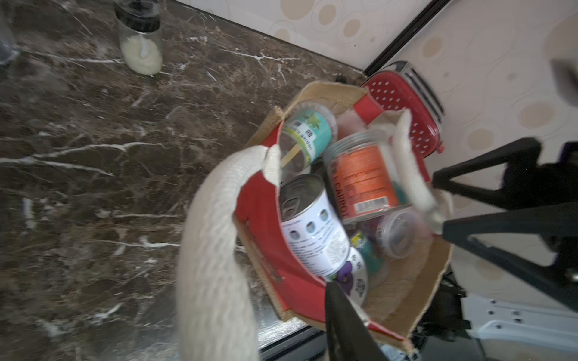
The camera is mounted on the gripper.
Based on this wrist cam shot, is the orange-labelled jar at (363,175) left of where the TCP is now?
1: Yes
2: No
2
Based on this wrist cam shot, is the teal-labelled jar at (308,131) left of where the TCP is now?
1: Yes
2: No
2
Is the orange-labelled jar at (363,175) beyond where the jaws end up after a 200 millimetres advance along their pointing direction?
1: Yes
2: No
2
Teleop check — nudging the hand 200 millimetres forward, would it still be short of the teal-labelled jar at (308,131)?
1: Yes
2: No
2
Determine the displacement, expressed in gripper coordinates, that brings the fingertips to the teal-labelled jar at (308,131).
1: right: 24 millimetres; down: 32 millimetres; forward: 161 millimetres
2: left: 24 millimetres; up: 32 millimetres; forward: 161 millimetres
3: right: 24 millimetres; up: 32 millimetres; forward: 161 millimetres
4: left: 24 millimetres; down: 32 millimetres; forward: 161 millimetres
3
